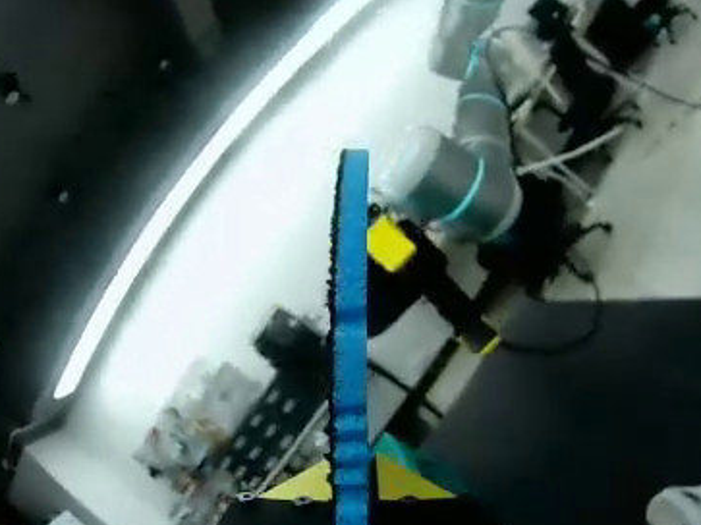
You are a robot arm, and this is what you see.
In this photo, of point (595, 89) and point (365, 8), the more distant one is point (365, 8).
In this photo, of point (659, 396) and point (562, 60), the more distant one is point (562, 60).
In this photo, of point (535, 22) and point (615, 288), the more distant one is point (535, 22).
